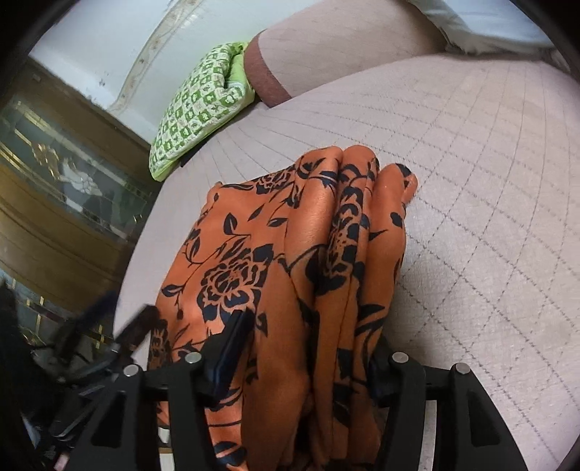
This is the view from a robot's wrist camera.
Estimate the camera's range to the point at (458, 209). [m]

0.125 meters

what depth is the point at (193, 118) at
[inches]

20.4 inches

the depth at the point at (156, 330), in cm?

16.2 centimeters

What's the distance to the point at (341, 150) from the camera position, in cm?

13.0 centimeters

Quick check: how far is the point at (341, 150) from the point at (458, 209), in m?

0.094 meters

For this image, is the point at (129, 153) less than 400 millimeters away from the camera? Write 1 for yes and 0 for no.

0

